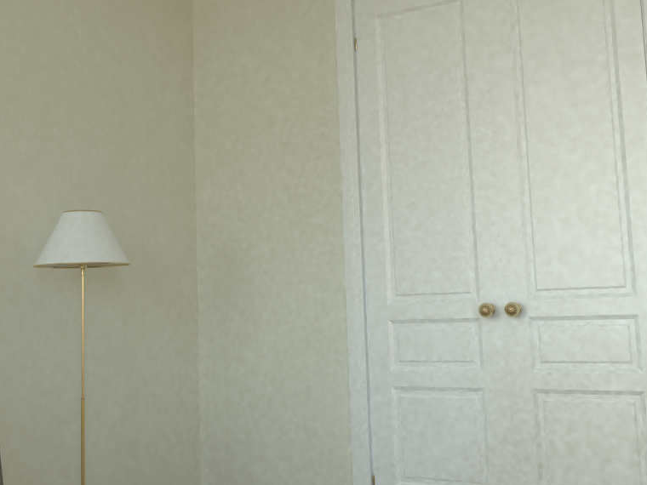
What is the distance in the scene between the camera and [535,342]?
3424 millimetres

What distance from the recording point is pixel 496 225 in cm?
352

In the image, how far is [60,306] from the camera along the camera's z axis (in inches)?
138

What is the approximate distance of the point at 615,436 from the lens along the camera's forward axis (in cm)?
324

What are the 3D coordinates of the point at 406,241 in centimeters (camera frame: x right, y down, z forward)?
(41, -1, 375)

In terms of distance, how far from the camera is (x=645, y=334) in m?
3.19

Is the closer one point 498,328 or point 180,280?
point 498,328

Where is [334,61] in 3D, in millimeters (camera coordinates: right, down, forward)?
(61, -962, 3979)

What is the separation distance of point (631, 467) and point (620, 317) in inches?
24.9

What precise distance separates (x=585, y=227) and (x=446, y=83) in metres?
0.98

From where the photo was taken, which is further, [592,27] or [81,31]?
[81,31]

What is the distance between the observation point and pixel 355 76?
154 inches

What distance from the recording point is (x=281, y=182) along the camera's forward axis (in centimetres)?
411

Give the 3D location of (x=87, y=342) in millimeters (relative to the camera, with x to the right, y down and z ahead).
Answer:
(-1106, 467, 3624)

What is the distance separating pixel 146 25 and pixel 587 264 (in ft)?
8.56

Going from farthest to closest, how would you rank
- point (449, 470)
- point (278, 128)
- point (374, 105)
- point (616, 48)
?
point (278, 128)
point (374, 105)
point (449, 470)
point (616, 48)

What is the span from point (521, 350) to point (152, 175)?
6.92 feet

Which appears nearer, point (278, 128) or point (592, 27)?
point (592, 27)

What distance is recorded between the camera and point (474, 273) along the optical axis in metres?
3.58

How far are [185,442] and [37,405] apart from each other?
1.03 m

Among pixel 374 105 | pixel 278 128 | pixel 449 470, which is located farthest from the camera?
pixel 278 128

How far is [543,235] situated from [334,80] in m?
1.37

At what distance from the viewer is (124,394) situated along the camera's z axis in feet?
12.5
